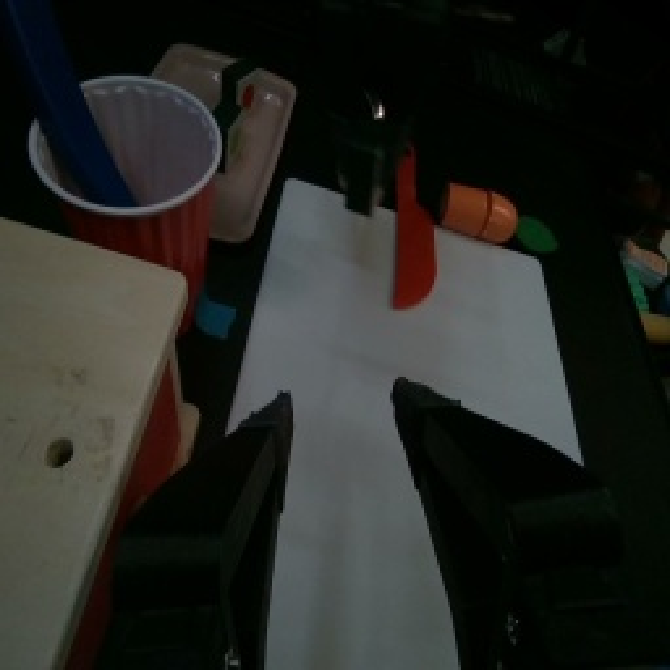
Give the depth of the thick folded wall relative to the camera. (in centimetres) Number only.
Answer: Not in frame
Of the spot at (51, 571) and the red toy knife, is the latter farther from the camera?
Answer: Yes
